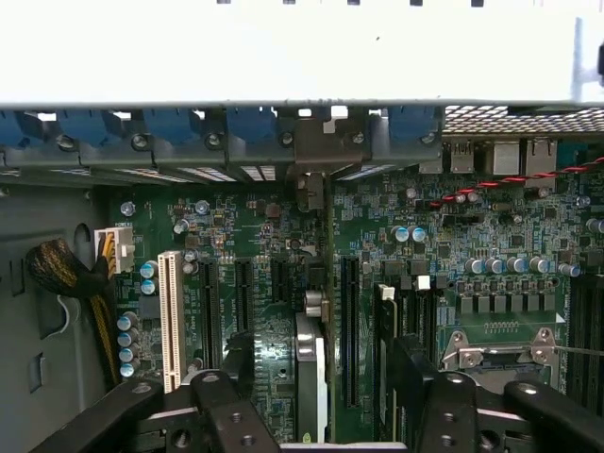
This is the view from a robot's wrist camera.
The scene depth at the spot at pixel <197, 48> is 63 millimetres.
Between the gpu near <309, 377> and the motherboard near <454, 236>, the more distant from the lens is the motherboard.
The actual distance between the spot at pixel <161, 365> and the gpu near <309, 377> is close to 113 millimetres.
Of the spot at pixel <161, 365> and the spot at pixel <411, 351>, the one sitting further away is the spot at pixel <161, 365>.
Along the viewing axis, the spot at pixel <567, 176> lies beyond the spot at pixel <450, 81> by 158 millimetres.
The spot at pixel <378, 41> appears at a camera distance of 65 millimetres.
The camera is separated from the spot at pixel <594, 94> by 69 millimetres.
